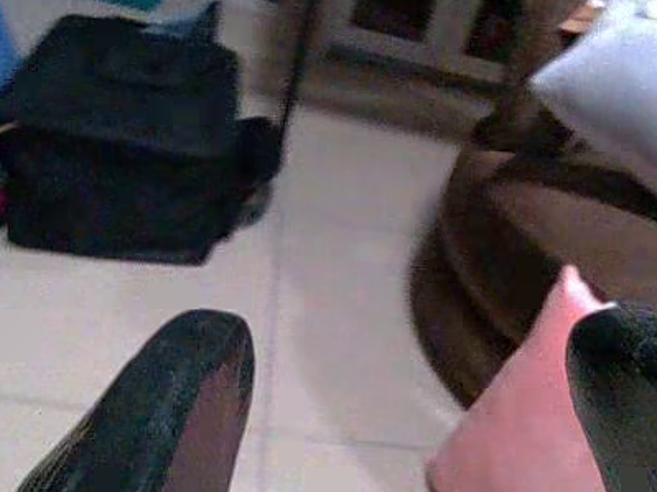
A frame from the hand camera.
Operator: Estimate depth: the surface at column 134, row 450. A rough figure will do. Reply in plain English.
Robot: Roughly 6 cm.
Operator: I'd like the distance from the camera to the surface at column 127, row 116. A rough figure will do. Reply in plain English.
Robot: 105 cm from the camera.
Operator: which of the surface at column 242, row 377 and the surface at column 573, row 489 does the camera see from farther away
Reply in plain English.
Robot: I think the surface at column 573, row 489.
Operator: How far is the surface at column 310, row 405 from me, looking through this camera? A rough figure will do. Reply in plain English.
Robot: 98 cm.
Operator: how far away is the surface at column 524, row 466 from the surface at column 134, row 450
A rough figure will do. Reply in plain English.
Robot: Roughly 78 cm in a straight line.
